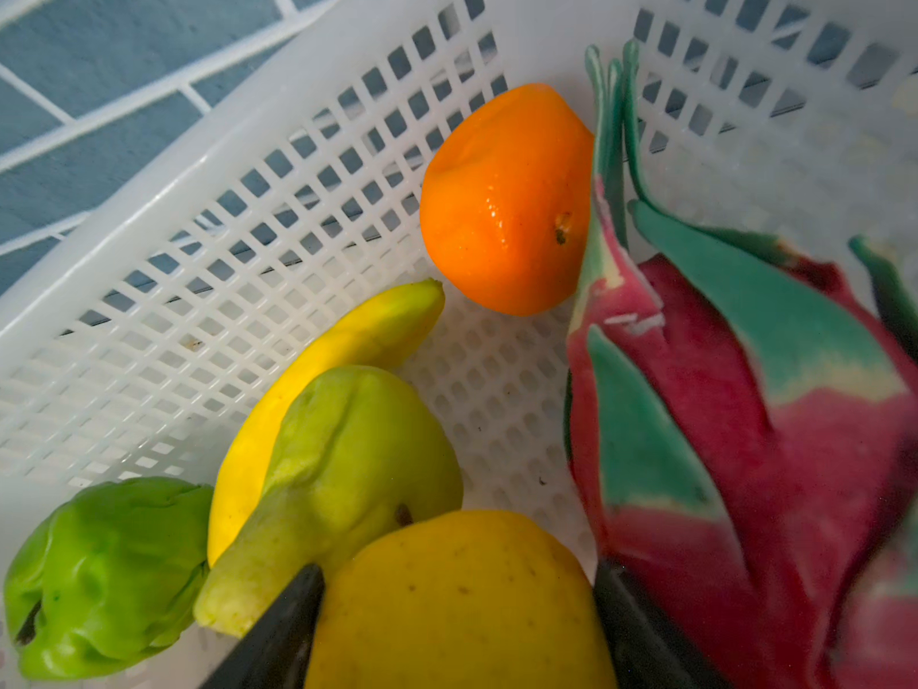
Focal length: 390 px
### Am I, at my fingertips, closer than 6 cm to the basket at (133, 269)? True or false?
False

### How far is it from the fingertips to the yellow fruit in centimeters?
1.9 cm

